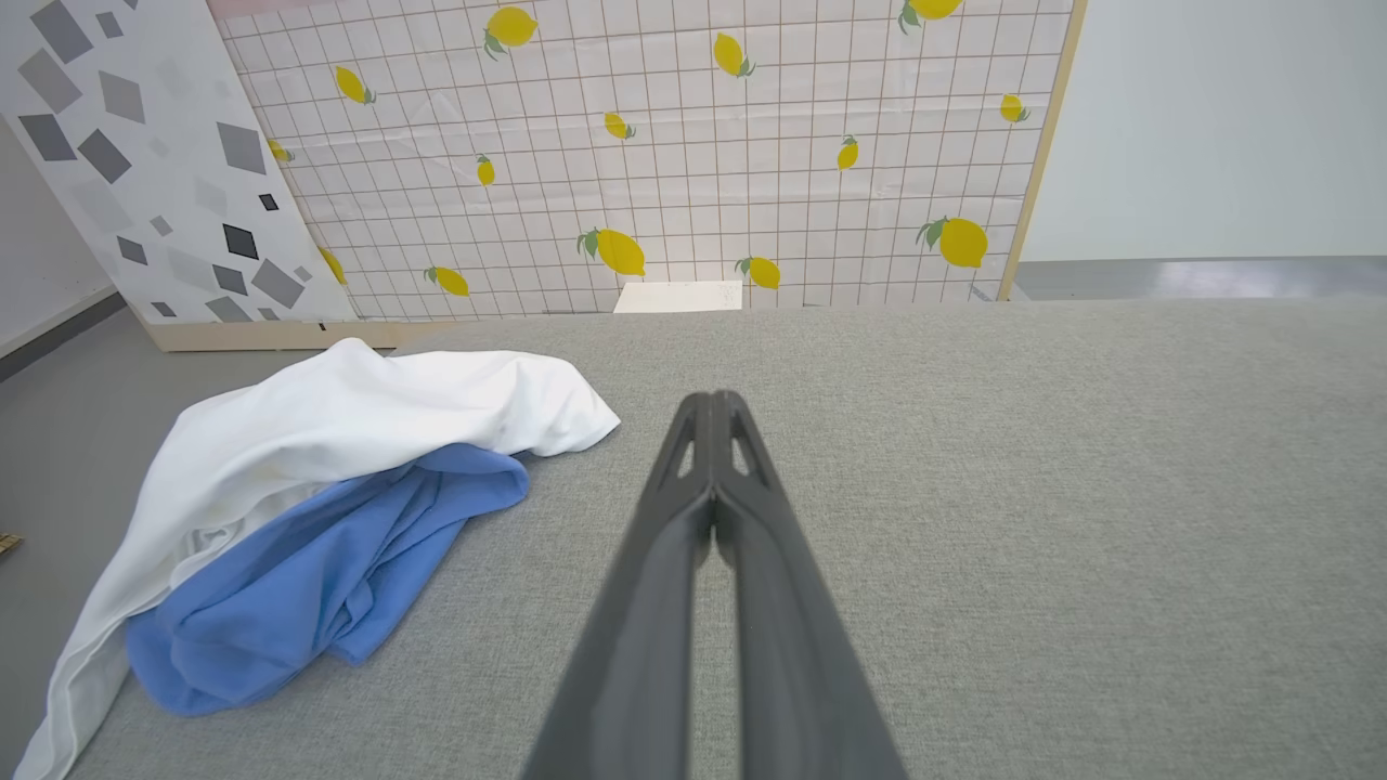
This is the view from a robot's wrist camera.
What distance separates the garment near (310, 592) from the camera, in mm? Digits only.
208

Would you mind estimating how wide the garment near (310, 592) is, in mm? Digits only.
70

